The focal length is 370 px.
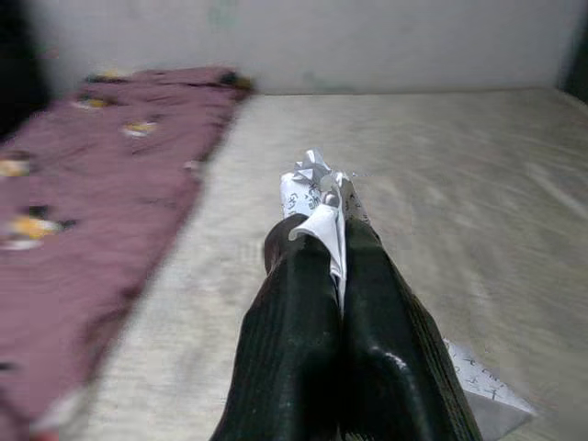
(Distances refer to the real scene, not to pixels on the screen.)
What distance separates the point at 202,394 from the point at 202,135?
68.9 centimetres

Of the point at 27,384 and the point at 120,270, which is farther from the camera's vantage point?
the point at 120,270

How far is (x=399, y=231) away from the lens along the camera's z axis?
0.693 m

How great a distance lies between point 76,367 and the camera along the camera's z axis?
47.2cm

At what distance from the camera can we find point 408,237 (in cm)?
67.8

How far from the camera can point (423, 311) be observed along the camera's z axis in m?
0.065

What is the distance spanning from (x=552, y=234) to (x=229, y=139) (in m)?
0.778

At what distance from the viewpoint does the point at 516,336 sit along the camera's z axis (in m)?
0.506

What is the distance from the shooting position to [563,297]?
1.833 ft

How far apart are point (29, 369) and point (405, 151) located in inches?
33.38

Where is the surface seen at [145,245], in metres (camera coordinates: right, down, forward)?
(-0.257, 0.047, 0.658)

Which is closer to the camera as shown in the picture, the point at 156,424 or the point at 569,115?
the point at 156,424

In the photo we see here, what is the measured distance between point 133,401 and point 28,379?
12.9 centimetres

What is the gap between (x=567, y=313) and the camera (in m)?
0.534

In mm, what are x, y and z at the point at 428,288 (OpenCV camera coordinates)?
(211, 108, 579)

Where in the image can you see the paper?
(317,197)

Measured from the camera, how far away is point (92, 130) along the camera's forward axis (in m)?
1.044

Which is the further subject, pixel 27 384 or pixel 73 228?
pixel 73 228
